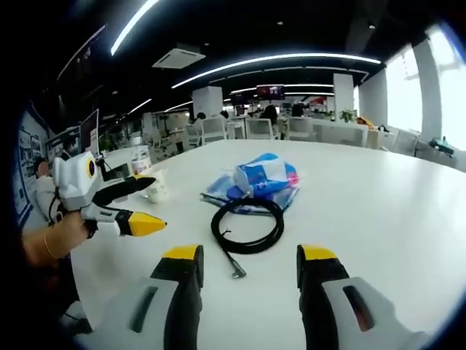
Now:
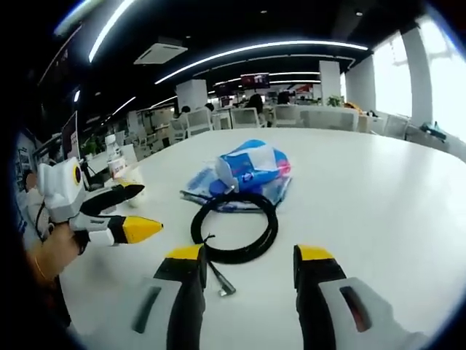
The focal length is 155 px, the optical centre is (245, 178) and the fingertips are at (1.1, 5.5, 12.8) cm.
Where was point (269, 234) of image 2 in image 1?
[276, 233]
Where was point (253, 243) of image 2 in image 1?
[262, 239]
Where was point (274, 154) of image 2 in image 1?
[285, 167]
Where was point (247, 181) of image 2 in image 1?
[260, 188]
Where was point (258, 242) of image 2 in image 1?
[266, 238]
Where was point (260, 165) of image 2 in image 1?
[272, 175]
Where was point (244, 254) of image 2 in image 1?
[254, 247]
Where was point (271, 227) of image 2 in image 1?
[278, 227]
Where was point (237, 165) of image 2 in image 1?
[253, 175]
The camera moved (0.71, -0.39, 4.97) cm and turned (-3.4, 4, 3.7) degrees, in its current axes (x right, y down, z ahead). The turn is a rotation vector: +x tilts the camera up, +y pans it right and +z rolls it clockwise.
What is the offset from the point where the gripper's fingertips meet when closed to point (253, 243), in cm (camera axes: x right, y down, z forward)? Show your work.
In image 1: (262, 239)
Lens distortion: small
With the camera's turn undone = (262, 239) rotated by (3.4, -4, -3.7) degrees = (254, 227)
Parallax in y = 227 − 243 = -16 px
Pixels from centre = 227 − 178 = 49 px
Depth = (focal length × move down − pixels from centre × move ahead) ÷ parallax = (155 × (-0.39) − 49 × 4.97) ÷ (-16) = (-60.45 − 243.53) ÷ (-16) = -303.98 ÷ (-16) = 19.0 cm
Right of the camera ≈ 1.0 cm
Down from the camera ≈ 8.6 cm
Offset = (right, down, depth) − fingertips = (1.0, 8.6, 19.0) − (1.1, 5.5, 12.8) = (-0.1, 3.1, 6.2) cm
If I closed now, would that point be between the fingertips? no
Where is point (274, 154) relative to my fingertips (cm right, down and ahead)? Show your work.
In image 1: (285, 167)
Lens distortion: small
With the camera's turn undone = (285, 167) rotated by (3.4, -4, -3.7) degrees = (273, 156)
Parallax in y = 156 − 154 = 2 px, too small to triangulate
Depth ≈ 32.9 cm
Right of the camera ≈ 6.4 cm
Down from the camera ≈ -5.1 cm
Offset = (right, down, depth) − fingertips = (6.4, -5.1, 32.9) − (1.1, 5.5, 12.8) = (5.3, -10.6, 20.1) cm
If I closed now, would that point be between the fingertips? no
